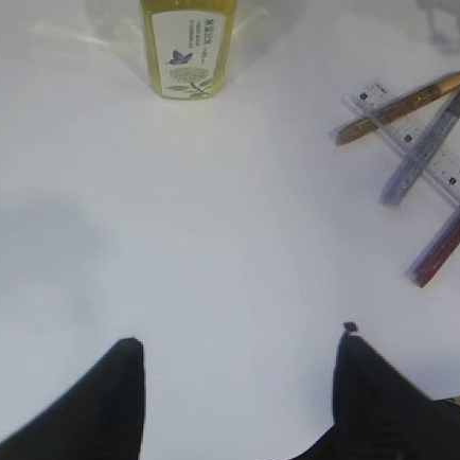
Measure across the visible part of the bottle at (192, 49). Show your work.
Physical span ~ 5.6 cm
Endpoints: (146, 49), (228, 49)
Apparent span = 228 - 146 = 82 px
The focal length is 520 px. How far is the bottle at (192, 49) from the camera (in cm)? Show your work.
Distance from the camera = focal length * physical span / apparent span = 520 * 5.6 / 82 = 35.5 cm
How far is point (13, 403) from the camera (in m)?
0.380
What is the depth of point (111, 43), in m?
0.430
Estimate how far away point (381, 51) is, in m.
0.454
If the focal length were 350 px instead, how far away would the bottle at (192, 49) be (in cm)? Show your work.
Distance from the camera = focal length * physical span / apparent span = 350 * 5.6 / 82 = 23.9 cm
